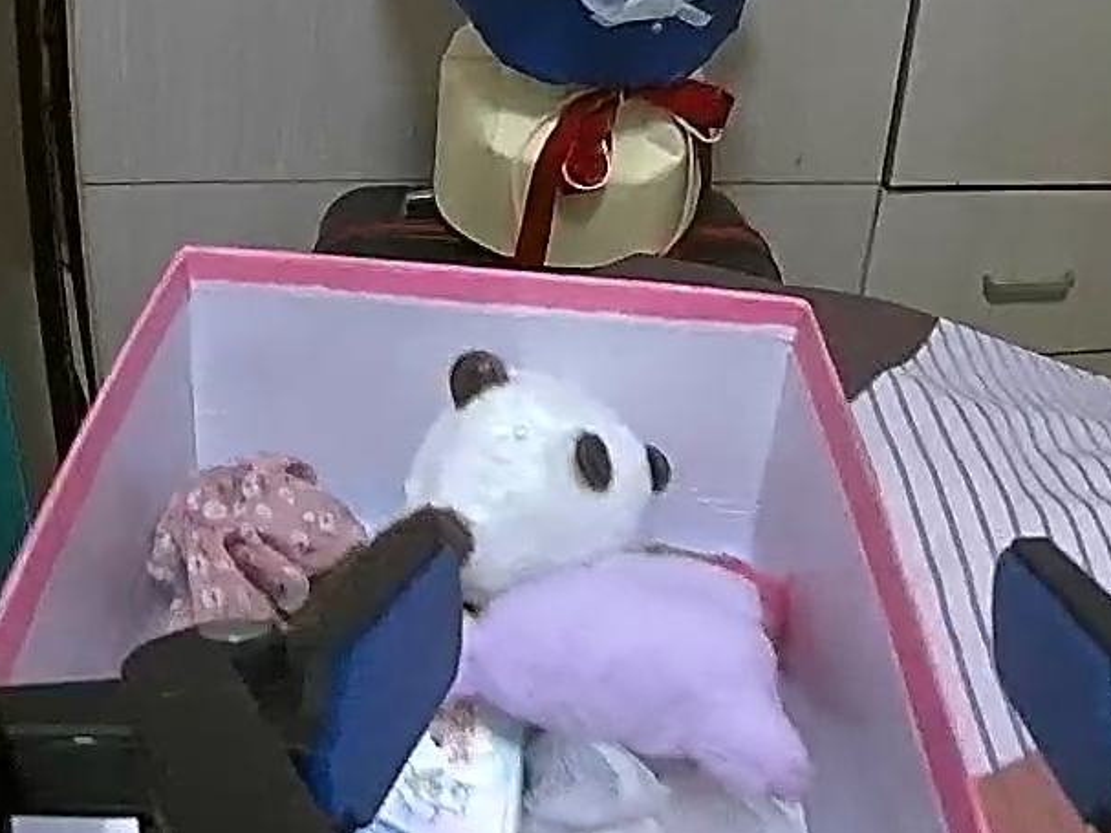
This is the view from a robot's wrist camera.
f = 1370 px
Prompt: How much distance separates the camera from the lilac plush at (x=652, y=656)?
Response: approximately 32.1 centimeters

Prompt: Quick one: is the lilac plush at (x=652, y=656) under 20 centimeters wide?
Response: yep

